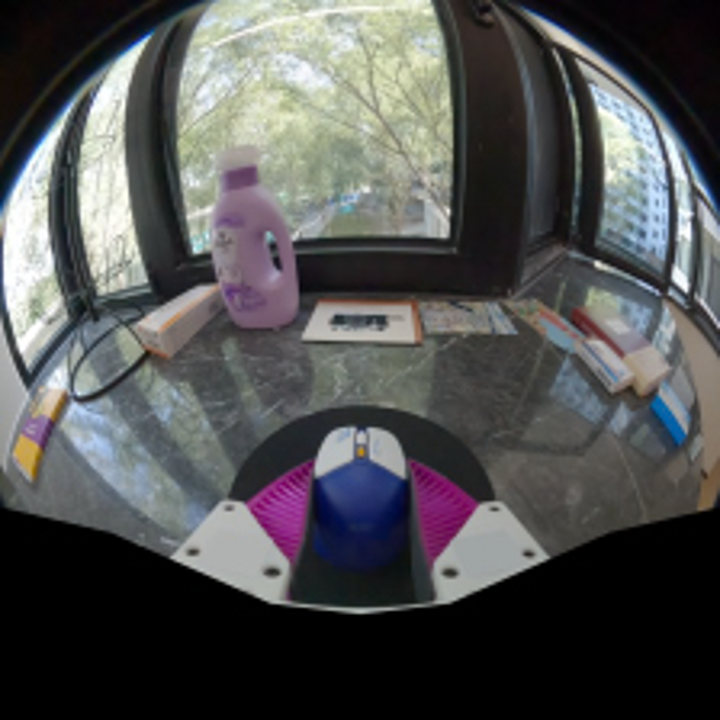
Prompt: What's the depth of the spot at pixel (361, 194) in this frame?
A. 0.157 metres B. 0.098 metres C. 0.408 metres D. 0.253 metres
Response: C. 0.408 metres

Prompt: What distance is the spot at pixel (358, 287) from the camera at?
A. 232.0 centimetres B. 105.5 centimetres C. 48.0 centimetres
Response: C. 48.0 centimetres

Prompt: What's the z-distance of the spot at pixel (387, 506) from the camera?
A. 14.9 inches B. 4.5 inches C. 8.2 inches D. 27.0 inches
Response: B. 4.5 inches

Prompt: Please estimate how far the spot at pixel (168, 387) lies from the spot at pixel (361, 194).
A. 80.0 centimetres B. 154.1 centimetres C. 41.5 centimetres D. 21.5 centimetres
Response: C. 41.5 centimetres

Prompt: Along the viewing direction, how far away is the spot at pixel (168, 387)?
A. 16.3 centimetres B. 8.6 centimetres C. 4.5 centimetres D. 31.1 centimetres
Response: D. 31.1 centimetres

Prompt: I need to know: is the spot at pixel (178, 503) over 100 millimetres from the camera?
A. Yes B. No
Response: A. Yes

